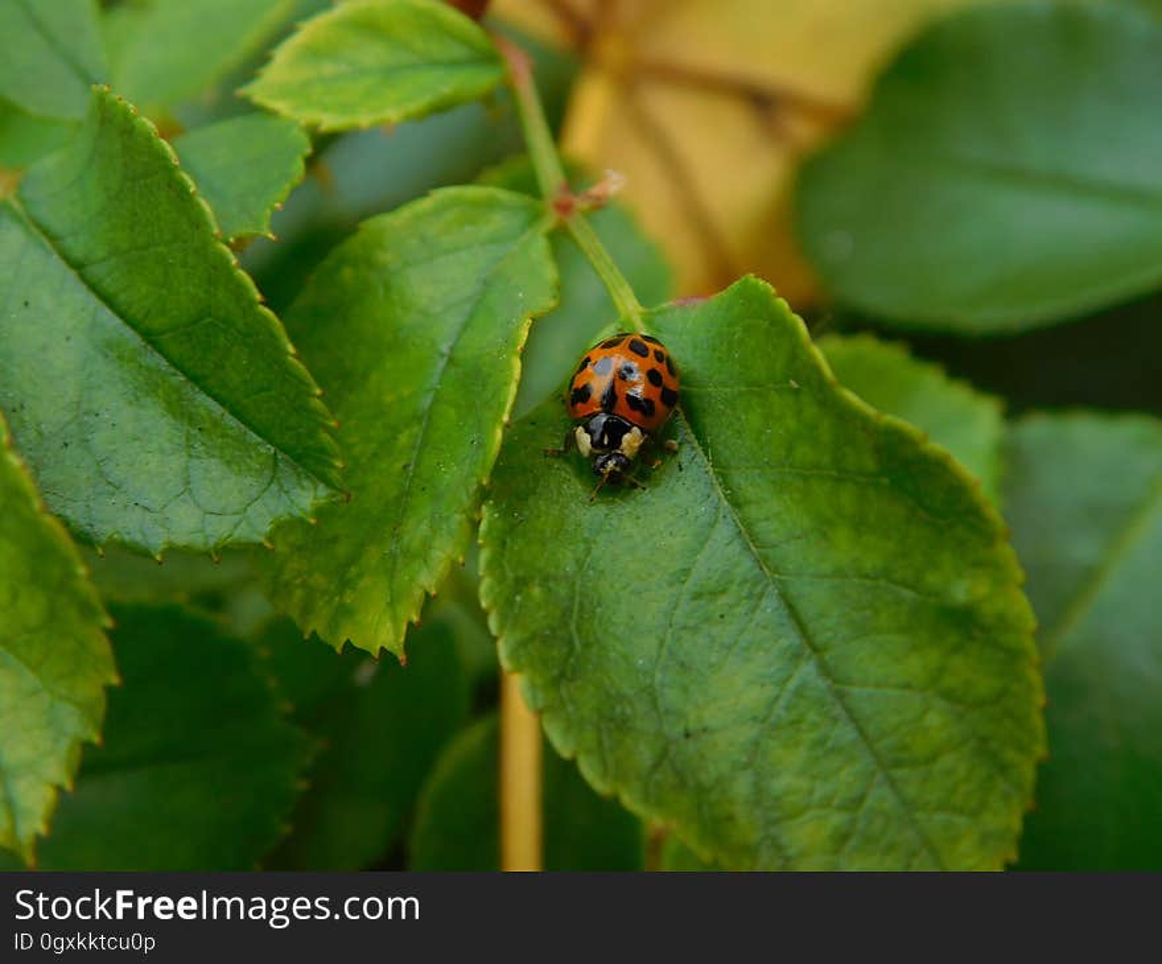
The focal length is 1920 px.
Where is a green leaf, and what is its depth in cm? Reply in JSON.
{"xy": [774, 616], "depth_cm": 9.0}
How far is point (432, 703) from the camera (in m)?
0.119
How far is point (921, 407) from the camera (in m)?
0.119
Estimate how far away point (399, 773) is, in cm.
11.9
